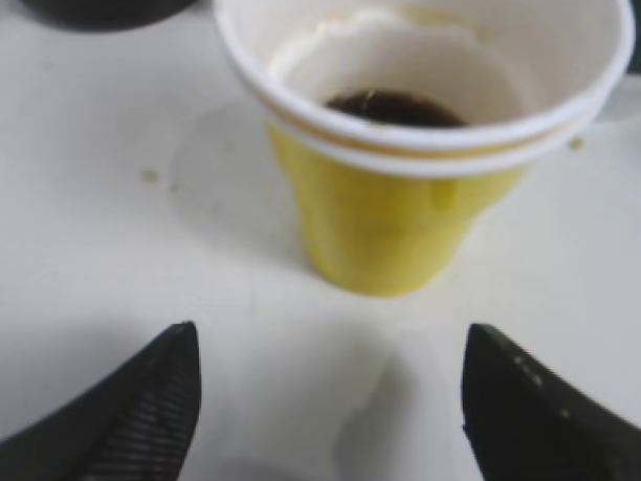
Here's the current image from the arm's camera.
What's the straight distance from point (x=113, y=42) over to point (x=633, y=241) (inches)? Round it. Return JSON. -> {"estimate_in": 8}
What's the straight distance from point (x=43, y=177) over to point (x=288, y=38) (inches)? Round it. Return JSON. -> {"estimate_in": 4}
What's the straight distance from point (x=535, y=125) over to point (x=69, y=78) (inches)? Round it. Return JSON. -> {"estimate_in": 7}
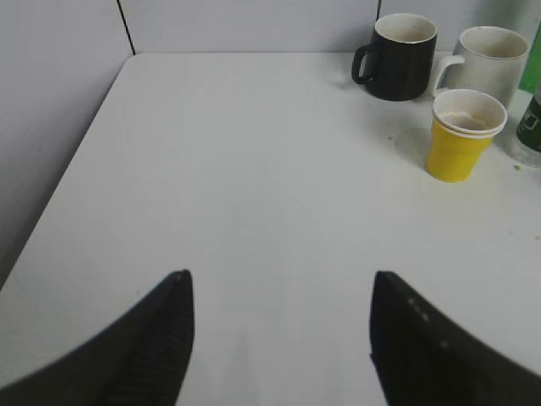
What's the straight distance from point (x=378, y=30) over to point (x=162, y=313) (inches)? Round it. Return JSON. -> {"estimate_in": 22}
What's the straight distance from point (x=275, y=14) over to point (x=31, y=72) (inches)? Round it. Return JSON. -> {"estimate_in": 14}
What's the straight distance from point (x=34, y=157) over to point (x=209, y=175) (inches)? Round it. Return JSON. -> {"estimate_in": 9}
